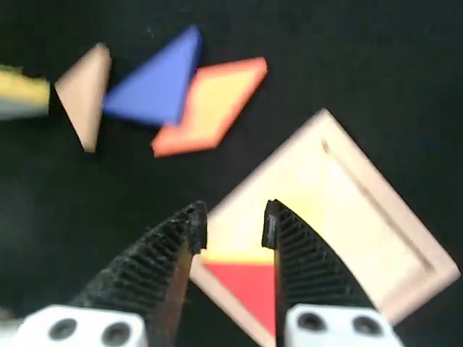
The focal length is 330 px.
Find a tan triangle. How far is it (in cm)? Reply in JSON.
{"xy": [84, 90], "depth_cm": 18.2}
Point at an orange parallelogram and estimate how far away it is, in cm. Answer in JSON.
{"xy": [210, 108], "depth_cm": 17.9}
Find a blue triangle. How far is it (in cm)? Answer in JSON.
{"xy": [156, 83], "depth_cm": 17.6}
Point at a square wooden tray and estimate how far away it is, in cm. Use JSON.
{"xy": [362, 210], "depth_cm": 19.7}
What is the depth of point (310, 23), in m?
0.17
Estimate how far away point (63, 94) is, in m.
0.18
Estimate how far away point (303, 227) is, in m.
0.12
